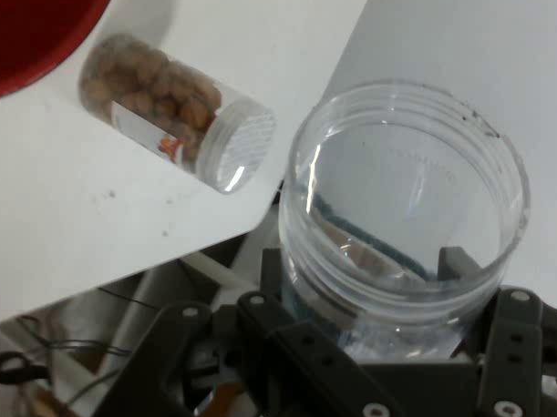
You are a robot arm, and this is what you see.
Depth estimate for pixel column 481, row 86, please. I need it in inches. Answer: Somewhere near 39.0 inches.
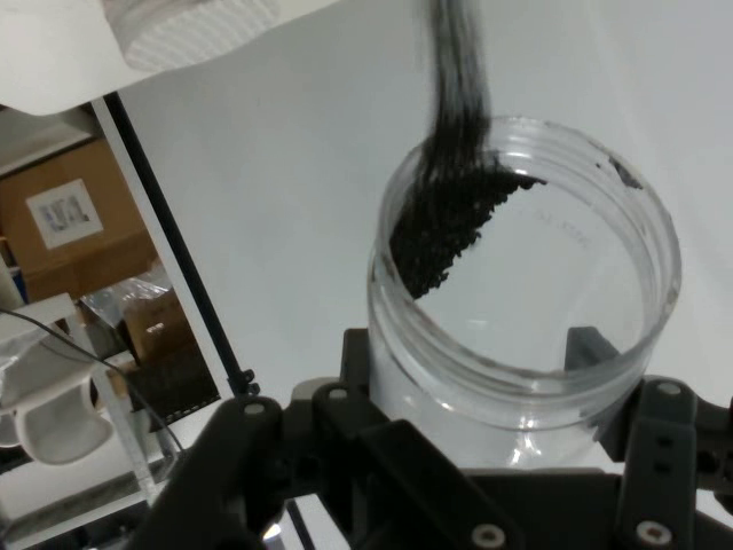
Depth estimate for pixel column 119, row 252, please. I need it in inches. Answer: Somewhere near 47.7 inches.
